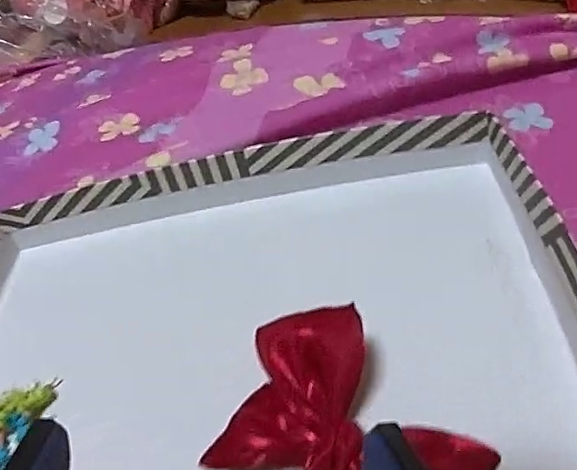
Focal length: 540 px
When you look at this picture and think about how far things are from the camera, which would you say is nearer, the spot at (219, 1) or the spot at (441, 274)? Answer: spot at (441, 274)
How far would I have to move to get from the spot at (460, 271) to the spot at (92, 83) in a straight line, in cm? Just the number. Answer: 48.7
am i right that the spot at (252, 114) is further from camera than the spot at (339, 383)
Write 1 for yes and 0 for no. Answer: 1
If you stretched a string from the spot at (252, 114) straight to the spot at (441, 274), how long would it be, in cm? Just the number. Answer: 21.8
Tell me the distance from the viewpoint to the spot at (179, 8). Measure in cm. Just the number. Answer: 78.9
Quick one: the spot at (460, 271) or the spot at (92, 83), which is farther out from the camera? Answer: spot at (92, 83)
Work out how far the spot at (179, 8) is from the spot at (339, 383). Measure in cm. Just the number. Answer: 75.4
